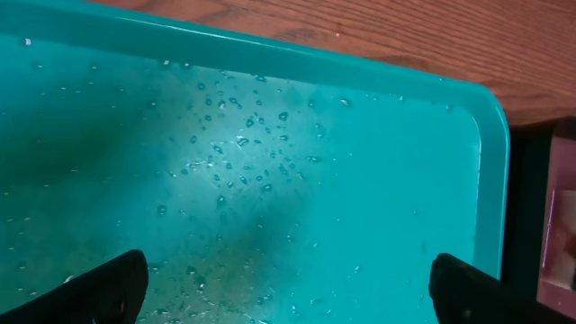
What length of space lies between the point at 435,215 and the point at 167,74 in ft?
0.703

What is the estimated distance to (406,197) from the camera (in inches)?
8.59

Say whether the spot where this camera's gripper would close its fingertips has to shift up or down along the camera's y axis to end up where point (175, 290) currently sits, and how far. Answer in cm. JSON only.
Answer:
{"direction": "down", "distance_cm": 3.5}

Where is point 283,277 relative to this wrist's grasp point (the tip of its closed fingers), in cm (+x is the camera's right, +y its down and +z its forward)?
(-0.3, 3.7, 8.6)

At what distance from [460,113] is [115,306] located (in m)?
0.256

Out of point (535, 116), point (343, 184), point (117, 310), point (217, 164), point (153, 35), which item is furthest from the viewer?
point (535, 116)

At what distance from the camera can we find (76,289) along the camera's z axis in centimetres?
6.6

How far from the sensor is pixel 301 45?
0.600 ft

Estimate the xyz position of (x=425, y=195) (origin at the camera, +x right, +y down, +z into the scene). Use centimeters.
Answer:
(10.5, 2.5, 22.5)

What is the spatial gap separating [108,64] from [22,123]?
4.5 centimetres

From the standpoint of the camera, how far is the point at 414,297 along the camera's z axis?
0.225 meters

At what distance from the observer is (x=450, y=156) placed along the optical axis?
235 millimetres

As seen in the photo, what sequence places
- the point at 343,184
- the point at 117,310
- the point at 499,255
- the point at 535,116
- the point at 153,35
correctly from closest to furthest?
the point at 117,310, the point at 153,35, the point at 343,184, the point at 499,255, the point at 535,116

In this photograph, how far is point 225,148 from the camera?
16.4 centimetres

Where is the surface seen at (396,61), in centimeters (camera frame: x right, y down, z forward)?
(7.8, -7.4, 21.2)

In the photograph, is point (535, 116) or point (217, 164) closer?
point (217, 164)

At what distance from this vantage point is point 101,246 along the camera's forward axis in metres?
0.142

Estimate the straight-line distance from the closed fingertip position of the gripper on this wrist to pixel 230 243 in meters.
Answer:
0.080

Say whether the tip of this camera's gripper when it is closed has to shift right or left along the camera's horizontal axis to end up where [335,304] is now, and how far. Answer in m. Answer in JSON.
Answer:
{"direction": "right", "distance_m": 0.032}

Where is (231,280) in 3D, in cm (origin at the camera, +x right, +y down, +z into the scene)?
(-3.3, 6.8, 16.9)

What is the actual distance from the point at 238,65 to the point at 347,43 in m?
0.080

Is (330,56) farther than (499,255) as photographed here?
No

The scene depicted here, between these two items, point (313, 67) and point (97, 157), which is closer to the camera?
point (97, 157)

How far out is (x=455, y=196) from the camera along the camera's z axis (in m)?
0.239

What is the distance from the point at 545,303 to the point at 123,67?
422 mm

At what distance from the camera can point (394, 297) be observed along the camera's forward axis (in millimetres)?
217
